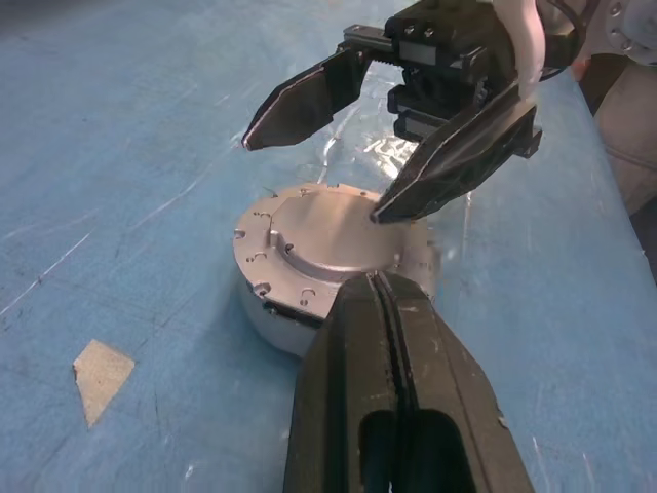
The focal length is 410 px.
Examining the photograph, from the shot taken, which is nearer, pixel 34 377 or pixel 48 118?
pixel 34 377

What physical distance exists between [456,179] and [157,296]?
146 mm

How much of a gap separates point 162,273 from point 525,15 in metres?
0.198

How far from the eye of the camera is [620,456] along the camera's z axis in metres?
0.172

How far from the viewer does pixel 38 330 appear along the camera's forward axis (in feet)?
0.569

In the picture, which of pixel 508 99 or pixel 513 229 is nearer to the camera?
pixel 508 99

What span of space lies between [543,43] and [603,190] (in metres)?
0.206

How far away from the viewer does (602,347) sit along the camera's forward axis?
21.0 centimetres

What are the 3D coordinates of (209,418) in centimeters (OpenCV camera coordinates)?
(-4.8, 6.8, 15.9)

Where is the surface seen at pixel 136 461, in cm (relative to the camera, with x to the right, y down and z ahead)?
(-7.1, 7.8, 14.5)

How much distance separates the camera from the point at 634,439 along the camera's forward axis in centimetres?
17.8

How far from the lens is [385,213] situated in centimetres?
12.9

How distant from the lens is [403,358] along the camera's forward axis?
6.6cm

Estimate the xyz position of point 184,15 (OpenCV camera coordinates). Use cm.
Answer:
(-16.2, -26.1, 43.9)

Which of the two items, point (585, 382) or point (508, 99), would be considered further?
point (585, 382)

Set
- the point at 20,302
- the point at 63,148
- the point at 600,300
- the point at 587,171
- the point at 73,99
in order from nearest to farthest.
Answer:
the point at 20,302
the point at 600,300
the point at 63,148
the point at 73,99
the point at 587,171

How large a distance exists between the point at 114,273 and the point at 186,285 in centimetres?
3.6

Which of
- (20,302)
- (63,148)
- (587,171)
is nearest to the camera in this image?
(20,302)

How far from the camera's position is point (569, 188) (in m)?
0.311

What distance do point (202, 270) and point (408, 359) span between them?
6.40 inches

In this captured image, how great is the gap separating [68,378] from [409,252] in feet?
0.493

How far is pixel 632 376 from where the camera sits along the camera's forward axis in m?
0.200

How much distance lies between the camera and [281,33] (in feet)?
1.452
